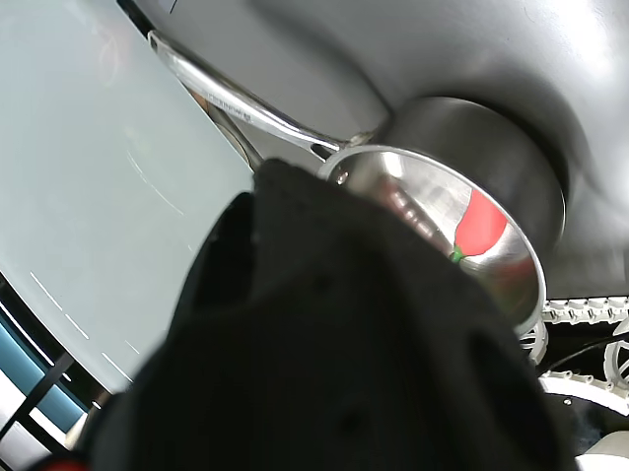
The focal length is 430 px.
What's the distance from my viewpoint to the point at (x=137, y=220) in cm?
55.0 centimeters

How far is the steel pan at pixel (x=482, y=138) from me, looking through this camera in cm?
26.2 centimeters

Locate the red toy chilli and estimate the distance from the camera (cm).
(x=480, y=224), 35.6 centimeters

